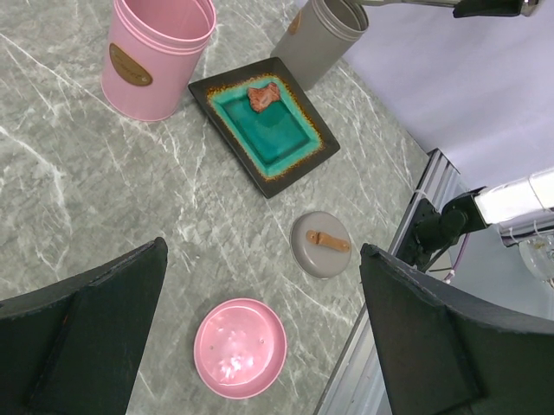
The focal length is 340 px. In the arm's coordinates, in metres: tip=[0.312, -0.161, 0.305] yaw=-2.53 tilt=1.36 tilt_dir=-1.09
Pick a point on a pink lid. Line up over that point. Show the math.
Pink lid: at (241, 337)
Going straight down, the gripper lands at: (144, 320)
Gap right in the image ≈ 0.116 m
Gap up in the image ≈ -0.013 m
Image right, in the arm's axes = (cos(yaw), sin(yaw)) = (cos(-2.53), sin(-2.53)) = (-0.819, -0.574)
Image up, in the arm's axes = (-sin(yaw), cos(yaw)) = (0.574, -0.819)
Move = gap right * image right + gap up * image up = 0.116 * (-0.819, -0.574) + (-0.013) * (0.574, -0.819) = (-0.102, -0.056) m
New position = tip + move = (0.312, -0.161) + (-0.102, -0.056) = (0.210, -0.217) m
Length of the move = sqrt((-0.102)^2 + (-0.056)^2) = 0.116 m
Already lined up (within 0.02 m)? 0.116 >= 0.02, so no
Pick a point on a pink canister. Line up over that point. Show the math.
Pink canister: at (158, 38)
Going straight down, the gripper lands at: (144, 320)
Gap right in the image ≈ -0.057 m (as if seen from straight overhead; perspective puts the point's pixel right of the landing spot)
Gap up in the image ≈ 0.254 m
Image right, in the arm's axes = (cos(yaw), sin(yaw)) = (cos(-2.53), sin(-2.53)) = (-0.819, -0.574)
Image up, in the arm's axes = (-sin(yaw), cos(yaw)) = (0.574, -0.819)
Move = gap right * image right + gap up * image up = -0.057 * (-0.819, -0.574) + 0.254 * (0.574, -0.819) = (0.192, -0.175) m
New position = tip + move = (0.312, -0.161) + (0.192, -0.175) = (0.504, -0.336) m
Length of the move = sqrt(0.192^2 + (-0.175)^2) = 0.260 m
Already lined up (within 0.02 m)? 0.260 >= 0.02, so no
